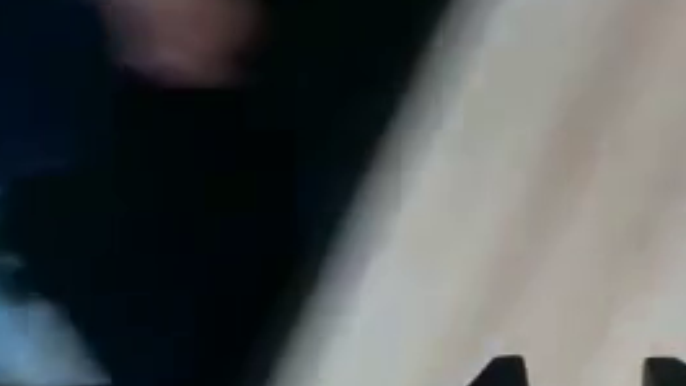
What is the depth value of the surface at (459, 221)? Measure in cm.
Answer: It's about 37.5 cm away.
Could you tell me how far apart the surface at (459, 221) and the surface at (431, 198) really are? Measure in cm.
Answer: My estimate is 2.1 cm.
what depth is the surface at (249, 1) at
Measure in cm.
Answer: Estimated at 52.3 cm.
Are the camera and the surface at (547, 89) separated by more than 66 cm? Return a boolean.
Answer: false
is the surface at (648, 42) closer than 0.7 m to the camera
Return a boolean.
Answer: true
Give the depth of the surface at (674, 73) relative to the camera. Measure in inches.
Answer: 12.3 in, roughly.
